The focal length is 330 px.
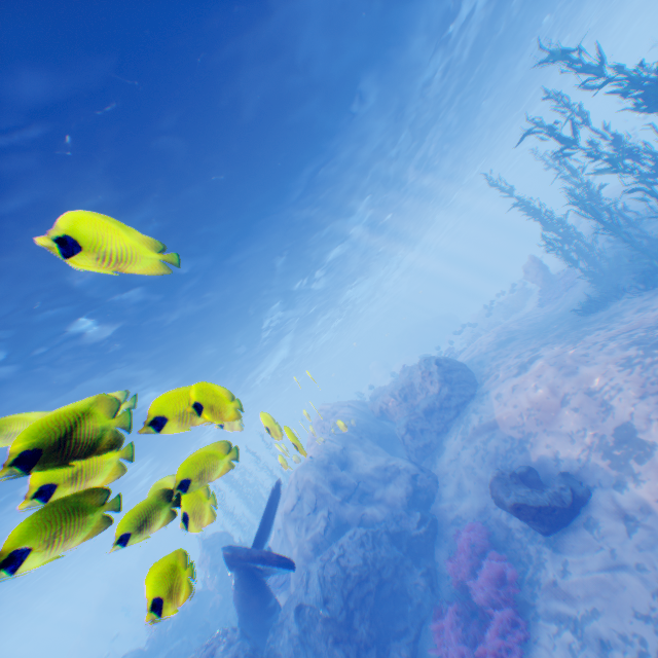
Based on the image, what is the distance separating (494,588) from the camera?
8320 millimetres

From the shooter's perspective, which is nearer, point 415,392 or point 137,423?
point 415,392

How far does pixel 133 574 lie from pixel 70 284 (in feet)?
180

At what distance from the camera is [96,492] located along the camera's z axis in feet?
6.63

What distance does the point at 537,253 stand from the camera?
55.7 metres

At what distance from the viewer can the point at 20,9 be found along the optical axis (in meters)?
5.27

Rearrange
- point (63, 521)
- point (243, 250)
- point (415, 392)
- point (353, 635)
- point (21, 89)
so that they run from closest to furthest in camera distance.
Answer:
1. point (63, 521)
2. point (21, 89)
3. point (353, 635)
4. point (243, 250)
5. point (415, 392)

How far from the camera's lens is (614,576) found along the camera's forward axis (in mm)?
6590

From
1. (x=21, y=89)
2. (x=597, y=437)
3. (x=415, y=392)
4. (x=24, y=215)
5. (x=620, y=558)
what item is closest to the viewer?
(x=21, y=89)

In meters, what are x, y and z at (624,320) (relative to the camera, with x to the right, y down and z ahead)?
(10.07, -0.30, 11.21)

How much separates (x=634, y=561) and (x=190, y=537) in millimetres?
60864

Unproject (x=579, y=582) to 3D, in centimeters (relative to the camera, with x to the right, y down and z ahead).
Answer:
(540, 547, 710)

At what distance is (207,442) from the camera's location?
41.3m

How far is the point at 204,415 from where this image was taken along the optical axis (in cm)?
230

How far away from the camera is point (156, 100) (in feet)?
25.3

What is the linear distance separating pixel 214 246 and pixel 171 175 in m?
3.97

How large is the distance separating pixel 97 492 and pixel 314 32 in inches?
471

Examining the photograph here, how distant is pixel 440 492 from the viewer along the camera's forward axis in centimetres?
1260

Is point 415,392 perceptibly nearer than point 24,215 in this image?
No

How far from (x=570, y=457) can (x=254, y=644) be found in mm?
10557

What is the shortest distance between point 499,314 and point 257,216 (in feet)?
92.7

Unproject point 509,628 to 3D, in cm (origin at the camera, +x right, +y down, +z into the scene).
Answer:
(413, 687, 754)

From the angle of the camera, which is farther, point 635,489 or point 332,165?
point 332,165
